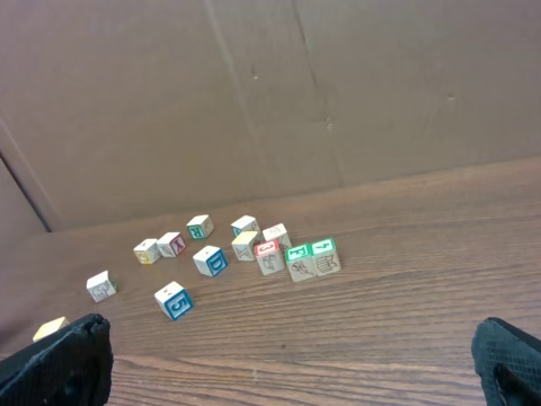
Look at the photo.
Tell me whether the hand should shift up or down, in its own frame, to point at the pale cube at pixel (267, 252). down
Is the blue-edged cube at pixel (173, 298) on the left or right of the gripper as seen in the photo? left
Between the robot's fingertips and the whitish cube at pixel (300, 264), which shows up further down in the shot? the robot's fingertips
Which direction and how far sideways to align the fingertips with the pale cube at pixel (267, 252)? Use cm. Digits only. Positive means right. -4.5
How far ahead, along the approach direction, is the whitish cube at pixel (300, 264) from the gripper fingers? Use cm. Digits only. 29.2
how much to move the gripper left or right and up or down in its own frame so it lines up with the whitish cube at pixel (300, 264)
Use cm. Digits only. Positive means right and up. [-0.3, -17.7]
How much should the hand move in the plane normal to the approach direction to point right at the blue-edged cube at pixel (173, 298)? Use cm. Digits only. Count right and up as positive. [-15.7, -21.8]
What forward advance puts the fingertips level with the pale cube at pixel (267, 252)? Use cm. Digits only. 32.5
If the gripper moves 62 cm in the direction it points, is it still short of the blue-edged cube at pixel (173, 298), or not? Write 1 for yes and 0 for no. 0
